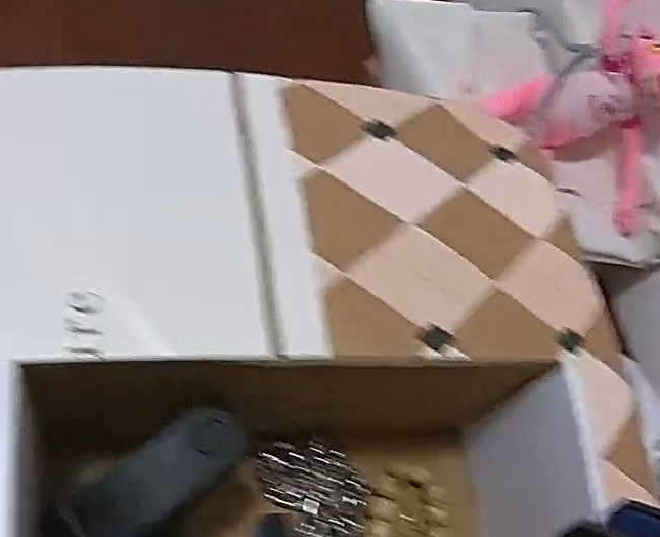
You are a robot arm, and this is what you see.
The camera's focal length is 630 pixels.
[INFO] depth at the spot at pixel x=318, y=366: 173 millimetres
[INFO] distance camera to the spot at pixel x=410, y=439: 242 millimetres
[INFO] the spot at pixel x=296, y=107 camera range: 323 millimetres
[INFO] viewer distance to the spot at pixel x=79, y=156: 263 millimetres
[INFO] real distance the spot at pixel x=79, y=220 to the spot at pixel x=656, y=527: 237 millimetres
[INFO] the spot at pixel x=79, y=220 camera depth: 246 millimetres
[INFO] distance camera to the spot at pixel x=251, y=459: 216 millimetres
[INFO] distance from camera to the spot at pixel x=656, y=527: 149 millimetres
